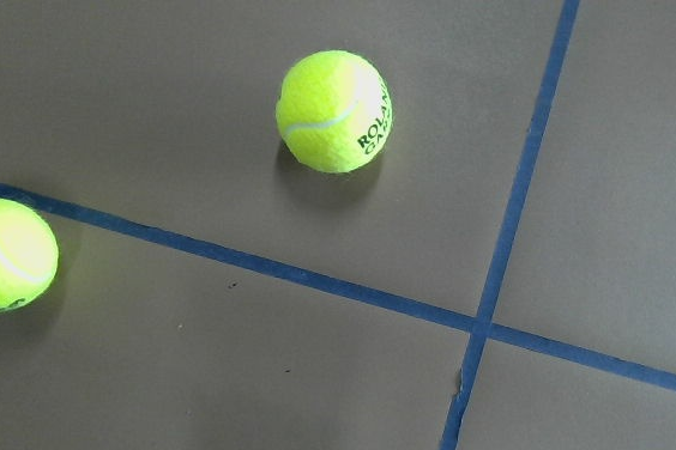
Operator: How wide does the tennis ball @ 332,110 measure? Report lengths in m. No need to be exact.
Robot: 0.07 m.
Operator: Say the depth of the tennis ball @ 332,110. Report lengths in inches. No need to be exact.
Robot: 12 in.
